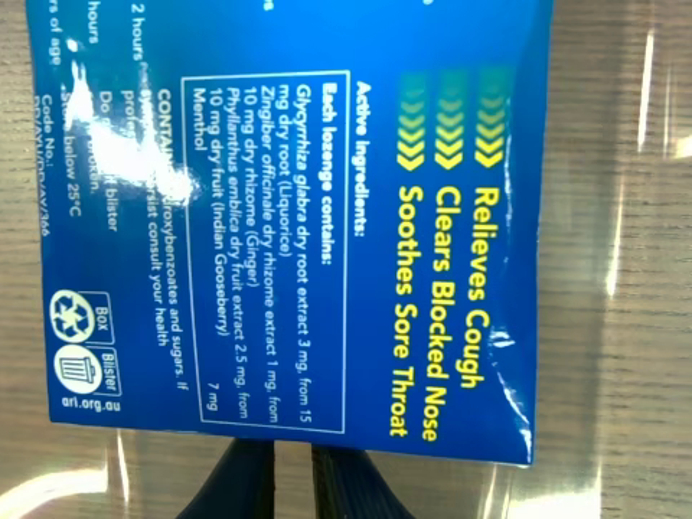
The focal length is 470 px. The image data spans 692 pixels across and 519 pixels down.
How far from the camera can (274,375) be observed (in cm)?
6.7

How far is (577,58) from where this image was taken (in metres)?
0.104

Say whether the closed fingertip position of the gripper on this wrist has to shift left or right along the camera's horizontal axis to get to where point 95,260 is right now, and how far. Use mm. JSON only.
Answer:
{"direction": "left", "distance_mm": 27}

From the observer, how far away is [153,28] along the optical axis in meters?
0.059

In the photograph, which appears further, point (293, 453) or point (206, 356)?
point (293, 453)

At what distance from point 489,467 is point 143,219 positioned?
9.9 cm

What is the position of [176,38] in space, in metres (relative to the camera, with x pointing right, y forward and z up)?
(-0.022, 0.059, 0.029)

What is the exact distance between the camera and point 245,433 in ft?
0.229

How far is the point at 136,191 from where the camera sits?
0.063m

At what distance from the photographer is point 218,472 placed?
6.5 centimetres

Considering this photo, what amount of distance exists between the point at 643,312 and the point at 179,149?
4.14 inches

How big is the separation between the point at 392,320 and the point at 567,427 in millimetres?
74

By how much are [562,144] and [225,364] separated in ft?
0.283

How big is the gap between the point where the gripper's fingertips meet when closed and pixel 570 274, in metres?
0.068

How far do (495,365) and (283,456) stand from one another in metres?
0.070

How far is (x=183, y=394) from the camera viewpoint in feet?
0.223

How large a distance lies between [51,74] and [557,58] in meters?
0.098

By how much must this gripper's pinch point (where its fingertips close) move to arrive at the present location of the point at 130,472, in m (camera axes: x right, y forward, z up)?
(-0.048, 0.023, -0.021)

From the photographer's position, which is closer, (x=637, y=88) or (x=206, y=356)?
(x=206, y=356)

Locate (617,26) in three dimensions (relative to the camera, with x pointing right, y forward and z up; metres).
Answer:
(0.057, 0.103, 0.049)

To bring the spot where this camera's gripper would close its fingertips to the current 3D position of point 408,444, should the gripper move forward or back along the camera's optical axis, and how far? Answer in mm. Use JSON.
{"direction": "back", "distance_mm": 26}

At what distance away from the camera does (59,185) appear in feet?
0.209

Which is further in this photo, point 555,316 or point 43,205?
point 555,316

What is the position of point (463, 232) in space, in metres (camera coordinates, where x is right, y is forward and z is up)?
(0.015, 0.062, 0.003)

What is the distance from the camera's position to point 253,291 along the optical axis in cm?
6.4
